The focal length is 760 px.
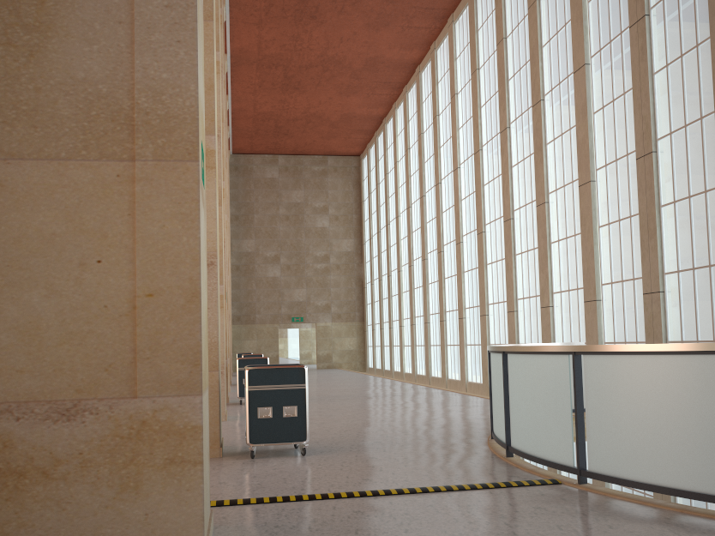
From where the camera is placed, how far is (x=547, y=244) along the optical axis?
2526 cm

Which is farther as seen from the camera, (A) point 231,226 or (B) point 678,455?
(A) point 231,226

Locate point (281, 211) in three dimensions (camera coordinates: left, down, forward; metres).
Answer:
(6.09, -4.53, 61.38)

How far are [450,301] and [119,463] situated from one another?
3153 centimetres

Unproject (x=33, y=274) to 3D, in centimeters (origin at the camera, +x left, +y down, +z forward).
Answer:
(276, 5, 653)

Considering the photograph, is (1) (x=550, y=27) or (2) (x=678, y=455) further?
(1) (x=550, y=27)

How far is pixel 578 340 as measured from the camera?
23.3 m

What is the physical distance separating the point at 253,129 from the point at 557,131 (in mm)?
33170

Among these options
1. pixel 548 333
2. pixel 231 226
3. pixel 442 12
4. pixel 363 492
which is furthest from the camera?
pixel 231 226

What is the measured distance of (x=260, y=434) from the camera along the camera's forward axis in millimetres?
12665

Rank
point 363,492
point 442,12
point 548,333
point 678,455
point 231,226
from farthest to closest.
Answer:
point 231,226, point 442,12, point 548,333, point 363,492, point 678,455

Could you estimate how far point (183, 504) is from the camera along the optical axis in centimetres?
650

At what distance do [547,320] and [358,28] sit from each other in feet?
63.7

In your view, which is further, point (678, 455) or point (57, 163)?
point (678, 455)

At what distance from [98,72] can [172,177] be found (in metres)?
1.13

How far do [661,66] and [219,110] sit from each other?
11.3 m

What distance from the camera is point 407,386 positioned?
3268 centimetres

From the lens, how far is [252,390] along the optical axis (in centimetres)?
1271

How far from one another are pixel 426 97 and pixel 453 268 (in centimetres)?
1052

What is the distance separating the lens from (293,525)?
25.6ft

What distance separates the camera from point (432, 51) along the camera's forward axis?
39.8 meters

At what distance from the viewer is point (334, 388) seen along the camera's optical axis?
106ft

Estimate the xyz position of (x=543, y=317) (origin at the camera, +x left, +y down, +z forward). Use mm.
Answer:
(-6329, 1689, 25549)
